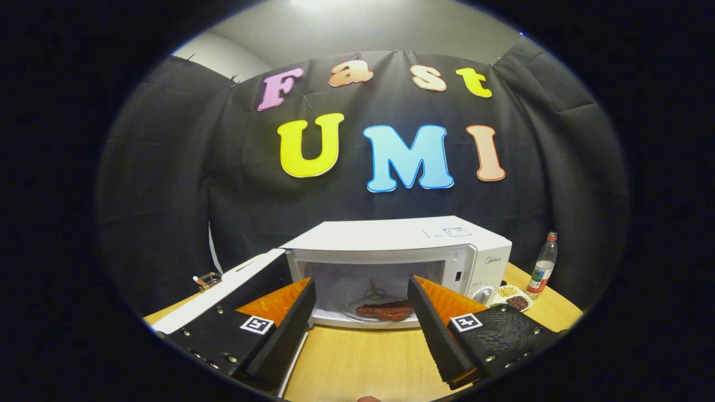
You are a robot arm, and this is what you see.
Is the point at (222, 265) nearer to the camera than the point at (305, 240), or the other way round? Answer: the point at (305, 240)
Is the point at (497, 175) nearer to the camera than the point at (211, 250), or the other way round? Answer: the point at (497, 175)
The point at (222, 265) and the point at (373, 134): distance? I need it in centimetres. Answer: 111.6 centimetres
For this image, determine the depth of the point at (422, 178). I need it in centimetres. Answer: 67.0 centimetres
Guess how far the point at (234, 144) is from the lens. I need it in centimetres. Answer: 71.6 centimetres
Roughly how far is the point at (211, 250) from the point at (234, 144) in the actual scene? I need it in centimetres. Answer: 66.7 centimetres
From this vantage point, how far off is the point at (373, 134)? I need it in centimetres. Answer: 68.3 centimetres
